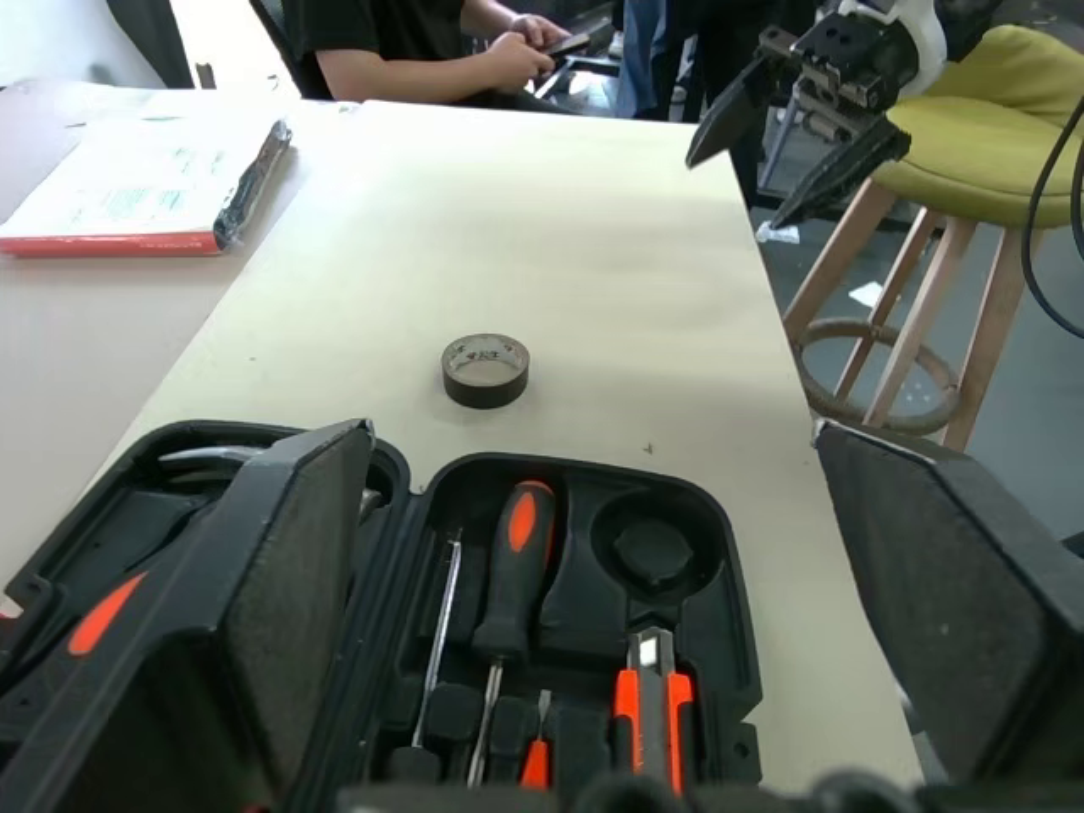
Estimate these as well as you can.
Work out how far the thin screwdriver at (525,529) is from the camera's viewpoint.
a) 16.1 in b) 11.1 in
b
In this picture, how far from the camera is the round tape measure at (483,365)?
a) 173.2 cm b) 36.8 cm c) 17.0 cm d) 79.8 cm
b
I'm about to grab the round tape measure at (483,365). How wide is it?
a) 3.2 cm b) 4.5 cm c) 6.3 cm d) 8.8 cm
b
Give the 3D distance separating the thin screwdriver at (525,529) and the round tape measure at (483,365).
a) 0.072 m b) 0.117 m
b
